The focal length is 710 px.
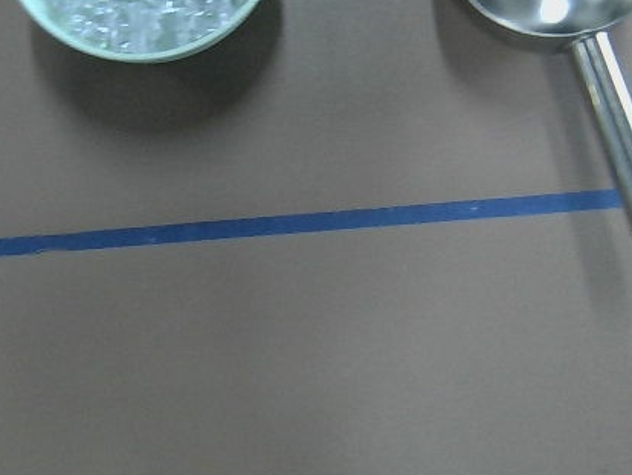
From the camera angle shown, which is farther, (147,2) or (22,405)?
(22,405)

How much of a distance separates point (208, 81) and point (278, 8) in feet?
0.180

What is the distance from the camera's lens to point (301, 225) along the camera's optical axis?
0.374 m

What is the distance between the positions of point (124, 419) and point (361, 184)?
0.176 meters

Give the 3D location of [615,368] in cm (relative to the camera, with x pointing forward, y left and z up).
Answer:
(37.6, -15.4, -6.7)

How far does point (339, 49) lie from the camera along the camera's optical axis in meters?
0.376

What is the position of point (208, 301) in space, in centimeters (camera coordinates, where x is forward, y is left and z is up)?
(37.3, 5.7, -3.4)

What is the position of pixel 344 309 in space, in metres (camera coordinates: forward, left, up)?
(0.374, -0.015, -0.038)

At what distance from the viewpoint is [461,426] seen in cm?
37.4

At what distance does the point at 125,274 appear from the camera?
372mm

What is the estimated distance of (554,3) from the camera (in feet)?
1.154

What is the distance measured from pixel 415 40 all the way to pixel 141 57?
0.484 feet

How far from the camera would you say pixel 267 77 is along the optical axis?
375mm

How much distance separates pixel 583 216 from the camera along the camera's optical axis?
1.236 ft

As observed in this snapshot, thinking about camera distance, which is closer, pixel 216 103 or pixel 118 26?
pixel 118 26

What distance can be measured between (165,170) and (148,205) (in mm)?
21

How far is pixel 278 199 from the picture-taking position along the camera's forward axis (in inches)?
14.73

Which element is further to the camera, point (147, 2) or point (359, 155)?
point (359, 155)

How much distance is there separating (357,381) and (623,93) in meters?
0.189

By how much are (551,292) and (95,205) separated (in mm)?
245

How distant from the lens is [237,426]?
37.3 centimetres
